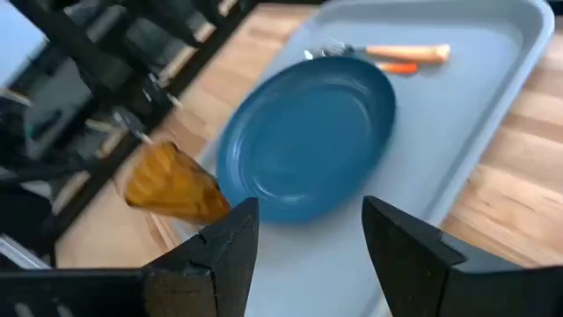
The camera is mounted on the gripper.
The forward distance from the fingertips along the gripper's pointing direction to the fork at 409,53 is 0.288 m.
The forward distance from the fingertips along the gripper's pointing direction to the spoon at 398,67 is 0.286 m.
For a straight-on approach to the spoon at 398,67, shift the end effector 0.132 m to the right and 0.038 m up.
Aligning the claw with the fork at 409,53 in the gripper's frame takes 0.145 m to the right and 0.055 m up.
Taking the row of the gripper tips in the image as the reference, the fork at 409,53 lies above it.
